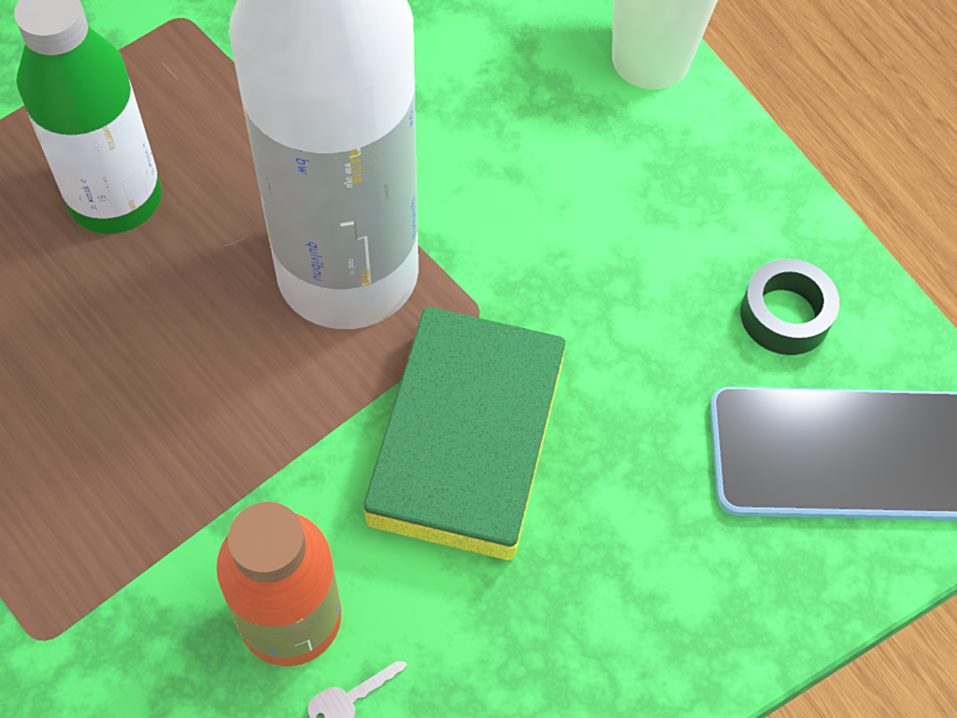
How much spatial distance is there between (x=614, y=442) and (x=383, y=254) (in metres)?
0.149

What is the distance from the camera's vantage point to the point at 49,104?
0.632 metres

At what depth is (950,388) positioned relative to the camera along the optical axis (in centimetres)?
69.3

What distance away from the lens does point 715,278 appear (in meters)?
0.721

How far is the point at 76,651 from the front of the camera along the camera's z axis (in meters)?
0.614

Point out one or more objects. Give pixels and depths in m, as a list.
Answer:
- bottle (279, 584): 0.542 m

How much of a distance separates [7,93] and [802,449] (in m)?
0.485

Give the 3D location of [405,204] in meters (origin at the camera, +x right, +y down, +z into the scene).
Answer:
(-0.035, -0.073, 0.633)

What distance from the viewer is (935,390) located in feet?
2.270

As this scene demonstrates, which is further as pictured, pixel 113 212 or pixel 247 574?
pixel 113 212

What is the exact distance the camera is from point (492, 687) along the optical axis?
2.007 feet

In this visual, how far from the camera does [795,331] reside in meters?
0.684

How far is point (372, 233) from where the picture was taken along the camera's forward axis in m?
0.628

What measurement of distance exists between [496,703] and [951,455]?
0.847 ft

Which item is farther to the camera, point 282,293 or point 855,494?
point 282,293

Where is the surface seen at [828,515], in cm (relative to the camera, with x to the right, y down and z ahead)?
(17.1, 7.6, 65.2)

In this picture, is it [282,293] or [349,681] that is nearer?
[349,681]

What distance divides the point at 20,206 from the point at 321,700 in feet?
1.061
